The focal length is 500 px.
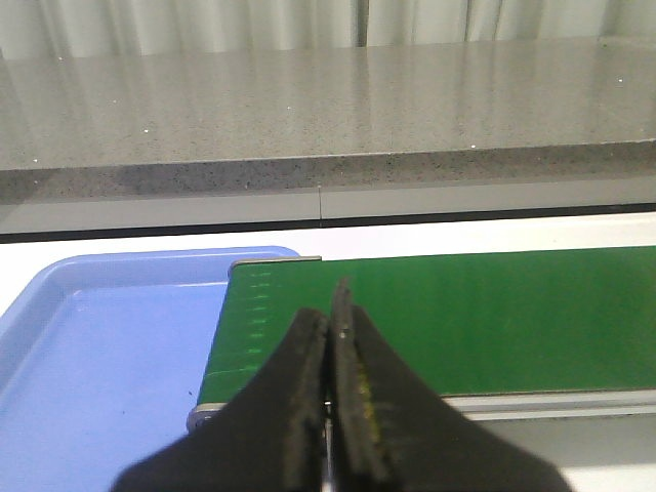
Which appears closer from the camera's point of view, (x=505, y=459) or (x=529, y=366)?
(x=505, y=459)

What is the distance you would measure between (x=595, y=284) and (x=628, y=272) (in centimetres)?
3.5

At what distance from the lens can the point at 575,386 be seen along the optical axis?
1.001 feet

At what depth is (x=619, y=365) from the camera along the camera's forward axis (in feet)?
1.042

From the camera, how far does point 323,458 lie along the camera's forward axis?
8.0 centimetres

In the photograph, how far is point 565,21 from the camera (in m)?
1.079

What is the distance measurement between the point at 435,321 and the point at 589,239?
0.971ft

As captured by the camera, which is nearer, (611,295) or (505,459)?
(505,459)

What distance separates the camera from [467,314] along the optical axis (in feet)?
1.200

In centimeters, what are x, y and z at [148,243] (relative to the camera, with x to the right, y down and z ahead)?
(-21.3, 2.4, 59.5)

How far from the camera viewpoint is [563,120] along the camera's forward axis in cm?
63.0

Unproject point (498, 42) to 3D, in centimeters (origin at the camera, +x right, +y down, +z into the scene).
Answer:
(36.3, -38.6, 108.3)

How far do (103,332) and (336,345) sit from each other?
1.403 ft

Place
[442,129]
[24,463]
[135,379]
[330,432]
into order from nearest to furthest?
1. [330,432]
2. [24,463]
3. [135,379]
4. [442,129]

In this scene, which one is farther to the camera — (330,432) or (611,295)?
(611,295)

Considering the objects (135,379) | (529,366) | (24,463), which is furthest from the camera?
(135,379)

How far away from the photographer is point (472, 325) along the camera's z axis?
0.356m

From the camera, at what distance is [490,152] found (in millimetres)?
566

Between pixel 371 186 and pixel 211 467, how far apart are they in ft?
1.764

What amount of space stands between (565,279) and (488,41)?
0.832 m

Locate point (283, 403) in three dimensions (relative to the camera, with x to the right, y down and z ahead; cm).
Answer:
(-0.7, 2.6, 7.3)

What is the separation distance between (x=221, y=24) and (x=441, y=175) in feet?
2.199

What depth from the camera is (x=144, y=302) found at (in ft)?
1.633
